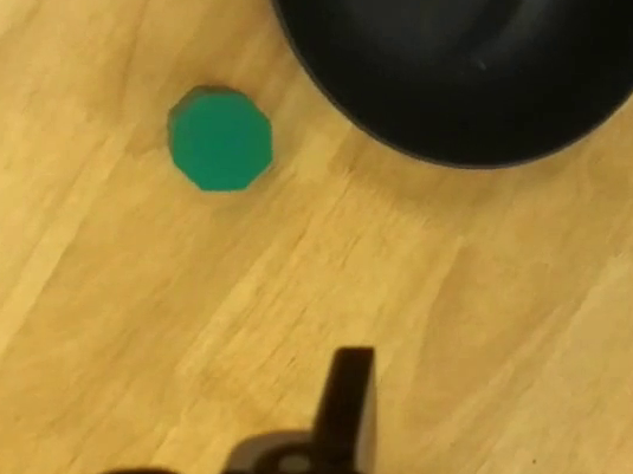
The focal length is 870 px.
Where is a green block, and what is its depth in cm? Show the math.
Pixel: (220, 127)
Endpoints: (181, 101), (256, 176)
Apparent span = √((256 − 181)² + (176 − 101)²) = 106 px
True span ≈ 3.9 cm
Distance from the camera = focal length × true span / apparent span = 870 × 3.9 / 106 = 32.0 cm
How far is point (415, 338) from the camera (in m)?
0.425
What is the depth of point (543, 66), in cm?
39.2
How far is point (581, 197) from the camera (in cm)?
43.6
